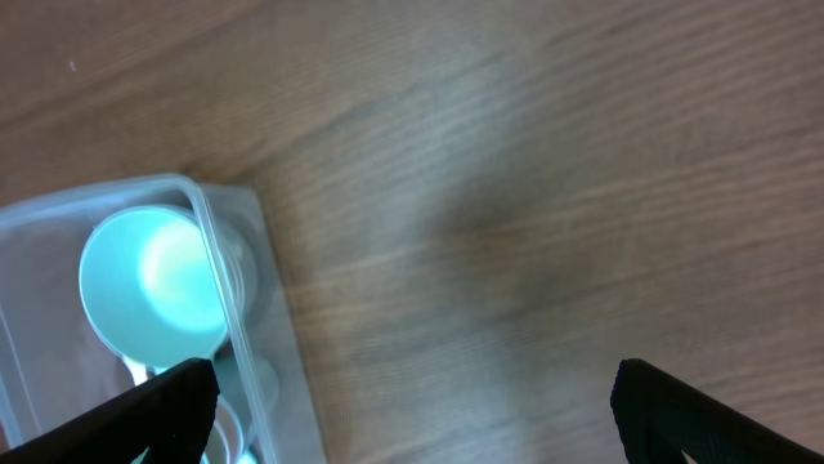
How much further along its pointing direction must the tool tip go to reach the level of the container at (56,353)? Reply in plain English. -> The fingertips would draw even with the container at (56,353) after a forward move of 20.7 cm.
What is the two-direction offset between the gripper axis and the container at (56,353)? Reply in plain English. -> In the gripper frame, pointing the fingers straight at the container at (56,353) calls for a shift of 30.6 cm to the left and 17.4 cm down.
